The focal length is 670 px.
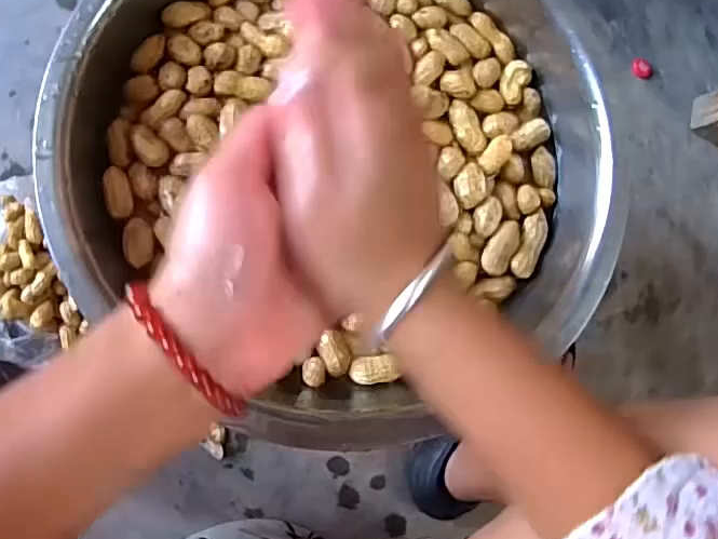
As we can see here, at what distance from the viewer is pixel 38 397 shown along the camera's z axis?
0.215 metres

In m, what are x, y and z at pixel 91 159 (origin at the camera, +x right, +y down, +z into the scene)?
(-0.156, -0.071, 0.373)

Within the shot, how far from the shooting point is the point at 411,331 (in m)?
0.258

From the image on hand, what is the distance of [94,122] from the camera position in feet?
1.217

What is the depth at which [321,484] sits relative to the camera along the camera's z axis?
2.466ft

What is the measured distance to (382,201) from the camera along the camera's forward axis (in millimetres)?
249

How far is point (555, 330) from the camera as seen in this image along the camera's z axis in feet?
1.259

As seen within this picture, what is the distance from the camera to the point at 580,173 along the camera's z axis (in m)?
0.413

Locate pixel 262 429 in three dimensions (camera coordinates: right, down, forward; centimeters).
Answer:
(-5.1, 8.5, 34.5)

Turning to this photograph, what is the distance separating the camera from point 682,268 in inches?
32.85

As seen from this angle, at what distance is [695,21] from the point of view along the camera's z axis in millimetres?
852
